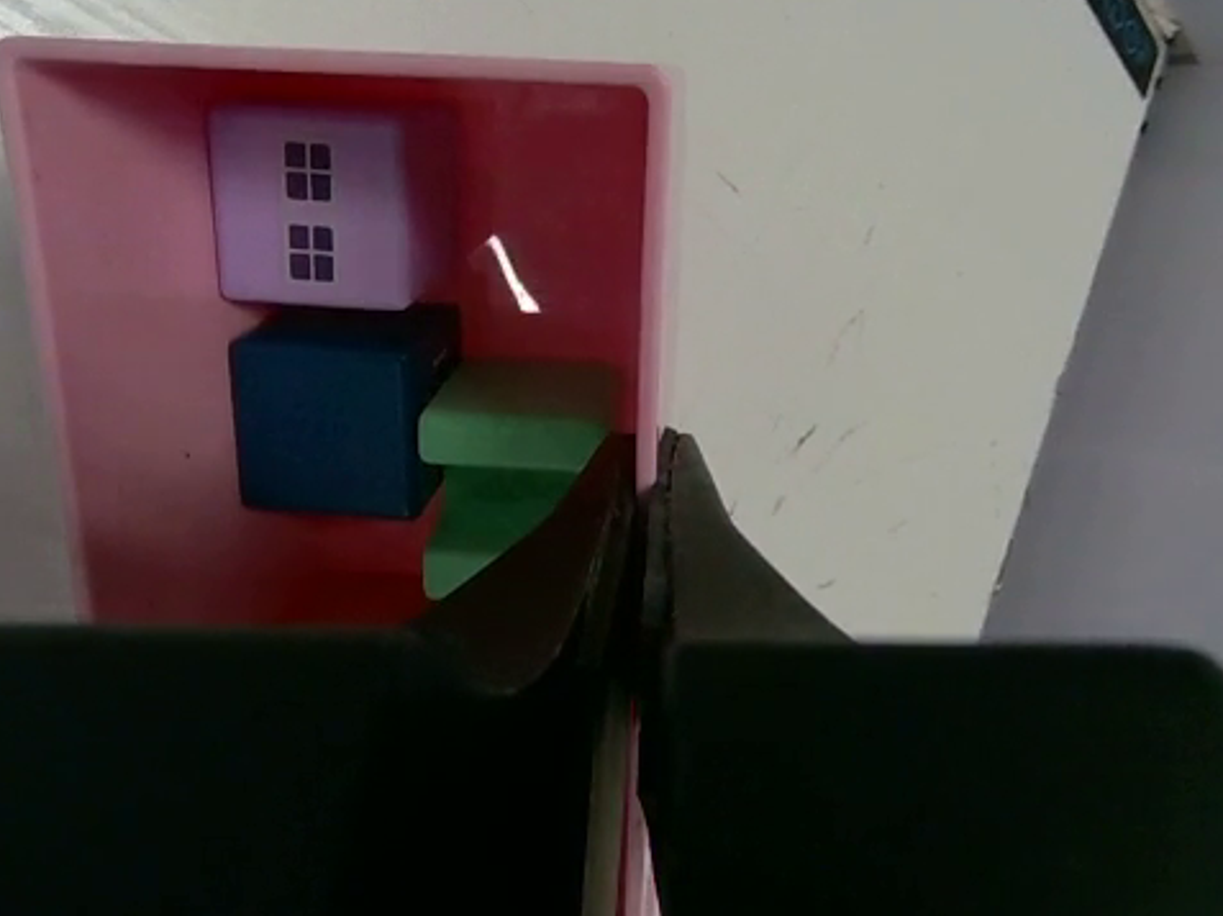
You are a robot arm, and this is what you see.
If the purple block at x=337, y=201 were pushed directly toward the centre of the photo, which way would it move in the image, right or left?
Answer:
right
If detections are sorted by top-left-origin y in descending order, which comes first, the purple block at x=337, y=201 or the green block at x=506, y=414?
Answer:
the green block
